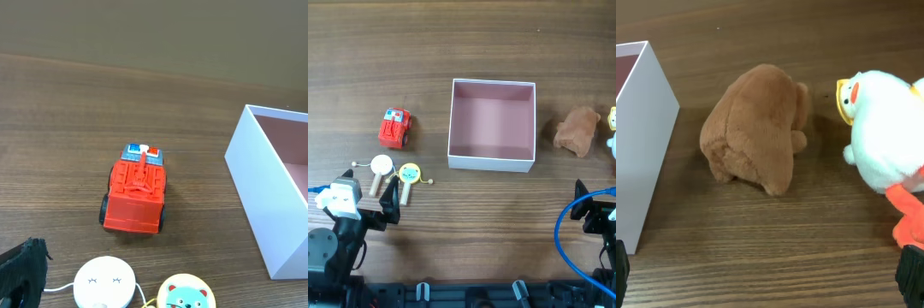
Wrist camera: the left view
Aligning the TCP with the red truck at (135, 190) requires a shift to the left.
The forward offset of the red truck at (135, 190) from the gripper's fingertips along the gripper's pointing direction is 5 inches.
